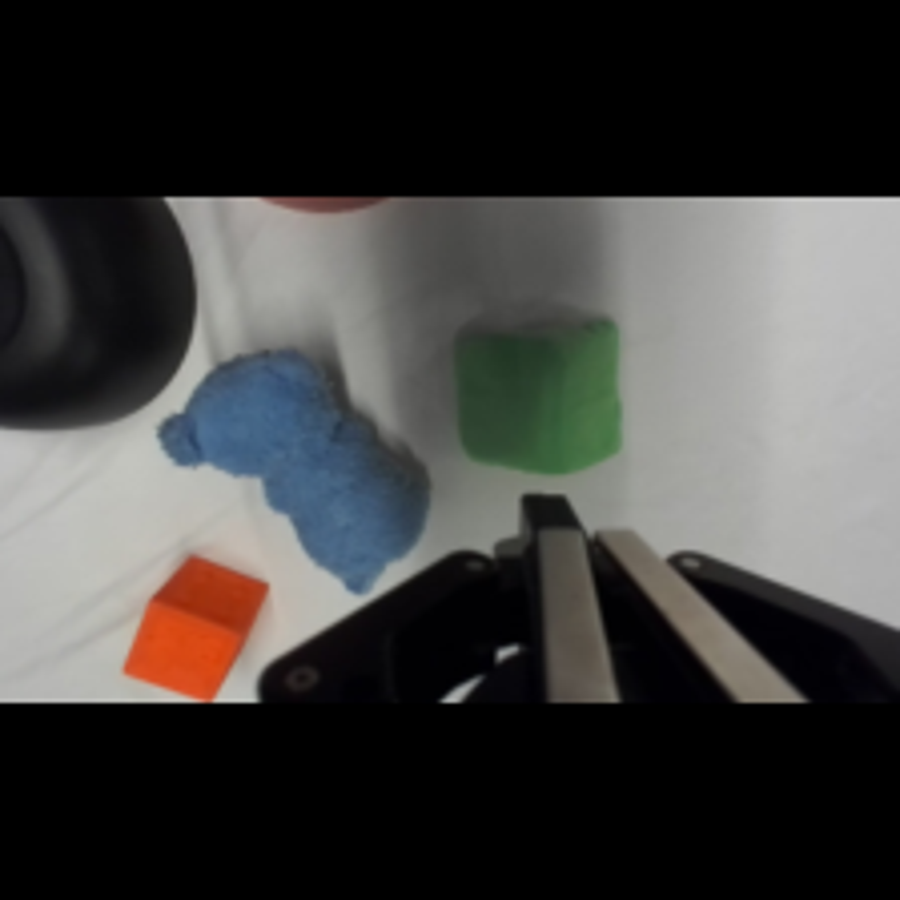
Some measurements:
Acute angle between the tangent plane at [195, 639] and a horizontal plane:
7°
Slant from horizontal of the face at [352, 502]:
25°
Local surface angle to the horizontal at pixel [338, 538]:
17°
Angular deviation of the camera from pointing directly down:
16°
